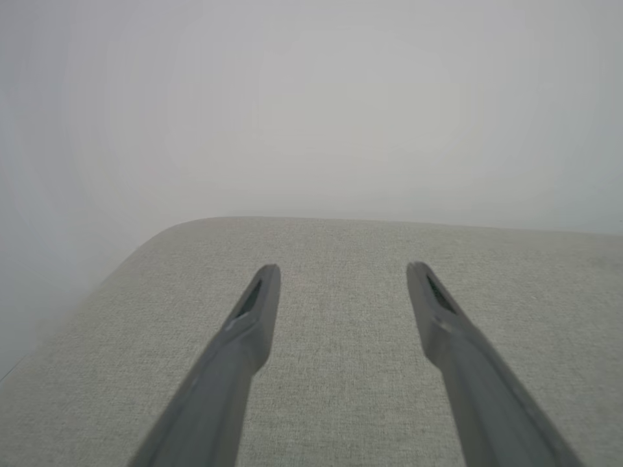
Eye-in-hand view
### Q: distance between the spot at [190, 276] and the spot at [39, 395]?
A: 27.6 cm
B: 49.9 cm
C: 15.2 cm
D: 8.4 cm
C

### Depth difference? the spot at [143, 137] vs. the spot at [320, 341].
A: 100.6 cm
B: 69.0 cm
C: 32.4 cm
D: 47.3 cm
C

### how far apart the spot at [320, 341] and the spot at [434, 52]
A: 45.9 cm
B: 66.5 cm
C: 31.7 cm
A

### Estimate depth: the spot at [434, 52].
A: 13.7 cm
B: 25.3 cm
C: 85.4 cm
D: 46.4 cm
D

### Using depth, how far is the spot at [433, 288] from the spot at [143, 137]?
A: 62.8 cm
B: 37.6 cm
A

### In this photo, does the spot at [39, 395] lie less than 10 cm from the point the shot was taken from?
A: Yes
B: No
B

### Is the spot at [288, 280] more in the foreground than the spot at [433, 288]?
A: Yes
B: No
B

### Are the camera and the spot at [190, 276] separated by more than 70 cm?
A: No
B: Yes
A

